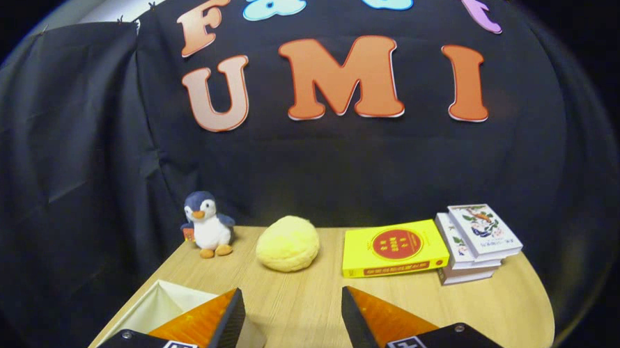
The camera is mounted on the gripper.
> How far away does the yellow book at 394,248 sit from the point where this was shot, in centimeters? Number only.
51.6
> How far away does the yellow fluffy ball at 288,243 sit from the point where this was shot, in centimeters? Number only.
51.0
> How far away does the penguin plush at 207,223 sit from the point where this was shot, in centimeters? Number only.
61.2
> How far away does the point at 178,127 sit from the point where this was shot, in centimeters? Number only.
85.5
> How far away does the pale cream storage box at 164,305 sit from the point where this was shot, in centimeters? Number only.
29.1
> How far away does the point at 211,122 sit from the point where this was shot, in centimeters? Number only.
80.7
